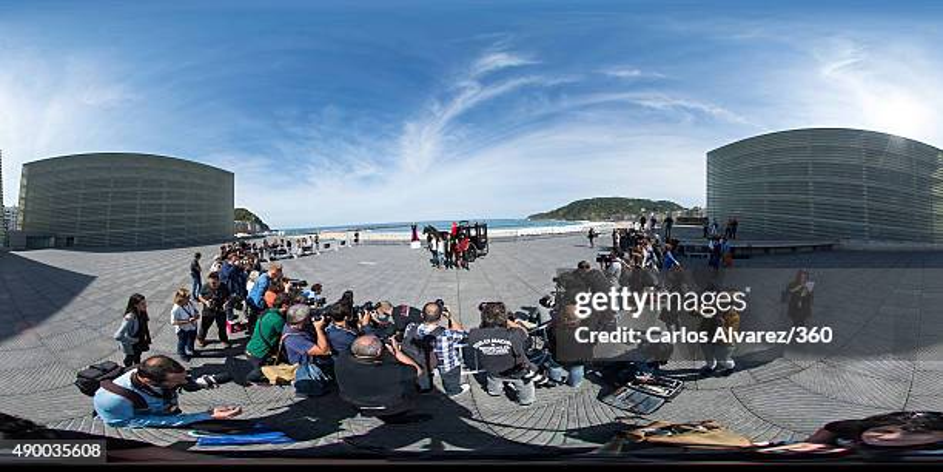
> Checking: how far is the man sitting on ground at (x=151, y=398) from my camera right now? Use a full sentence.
As far as I can tell, the man sitting on ground at (x=151, y=398) is 231 centimetres from the camera.
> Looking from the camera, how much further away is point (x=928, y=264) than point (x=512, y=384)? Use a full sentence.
Taking point (x=512, y=384) as the reference, point (x=928, y=264) is farther away by 86 centimetres.
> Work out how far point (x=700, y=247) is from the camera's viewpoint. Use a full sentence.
The camera sees point (x=700, y=247) at a depth of 340 centimetres.
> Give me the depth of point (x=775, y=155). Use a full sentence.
Point (x=775, y=155) appears at a camera distance of 329 centimetres.
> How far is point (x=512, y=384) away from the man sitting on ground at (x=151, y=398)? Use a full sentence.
The vector from point (x=512, y=384) to the man sitting on ground at (x=151, y=398) has a length of 213 centimetres.
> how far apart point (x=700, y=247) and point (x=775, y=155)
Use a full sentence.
The segment joining point (x=700, y=247) and point (x=775, y=155) has a length of 96 centimetres.
